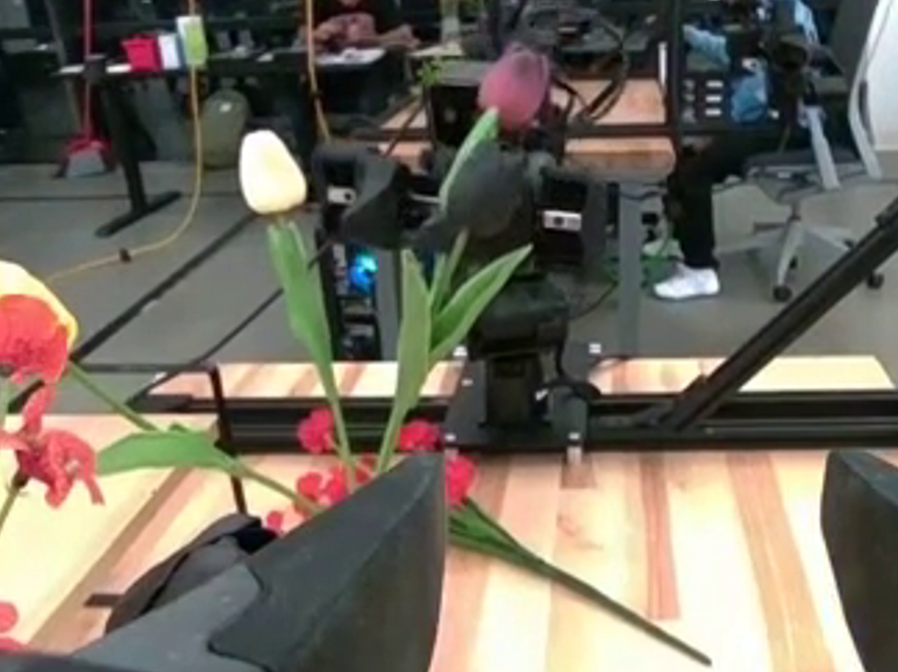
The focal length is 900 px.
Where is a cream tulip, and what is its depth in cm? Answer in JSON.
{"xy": [273, 187], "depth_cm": 49.2}
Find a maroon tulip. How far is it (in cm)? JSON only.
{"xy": [515, 81], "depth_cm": 54.0}
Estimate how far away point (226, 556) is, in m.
0.173
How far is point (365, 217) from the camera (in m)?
0.514
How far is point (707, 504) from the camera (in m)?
0.712
